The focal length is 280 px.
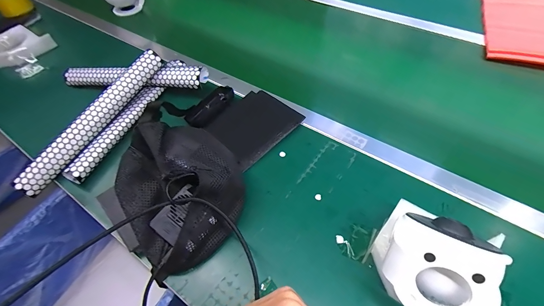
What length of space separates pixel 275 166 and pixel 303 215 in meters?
0.099

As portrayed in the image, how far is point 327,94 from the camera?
1825mm

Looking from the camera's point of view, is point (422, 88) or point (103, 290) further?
point (422, 88)

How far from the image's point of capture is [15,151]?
3.565 ft

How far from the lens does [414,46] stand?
157.1cm

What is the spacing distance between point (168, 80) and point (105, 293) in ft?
2.174

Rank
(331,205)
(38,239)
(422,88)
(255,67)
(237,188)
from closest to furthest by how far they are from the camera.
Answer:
(237,188), (331,205), (38,239), (422,88), (255,67)

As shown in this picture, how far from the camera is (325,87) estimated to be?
180.5 cm

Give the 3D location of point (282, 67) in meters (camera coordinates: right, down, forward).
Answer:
(0.071, -0.554, 1.839)

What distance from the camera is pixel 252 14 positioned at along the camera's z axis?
1.622 m

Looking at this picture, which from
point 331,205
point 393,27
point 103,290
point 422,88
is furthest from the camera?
point 422,88

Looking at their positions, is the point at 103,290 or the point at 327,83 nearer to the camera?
the point at 103,290

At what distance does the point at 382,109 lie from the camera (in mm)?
1821

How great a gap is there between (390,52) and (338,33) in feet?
1.065

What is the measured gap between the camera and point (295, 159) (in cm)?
49.6

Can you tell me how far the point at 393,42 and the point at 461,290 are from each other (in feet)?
5.182

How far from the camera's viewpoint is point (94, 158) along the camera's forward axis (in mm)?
490

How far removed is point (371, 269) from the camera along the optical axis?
0.384 metres

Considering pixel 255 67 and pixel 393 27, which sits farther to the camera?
pixel 255 67

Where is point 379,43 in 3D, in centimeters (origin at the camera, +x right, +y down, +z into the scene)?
(60.2, -61.2, 159.1)

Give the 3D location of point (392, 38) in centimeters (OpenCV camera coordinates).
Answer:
(66.2, -63.1, 156.8)

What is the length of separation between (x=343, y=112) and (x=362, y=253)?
156.7 cm

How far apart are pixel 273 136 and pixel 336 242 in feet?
0.706
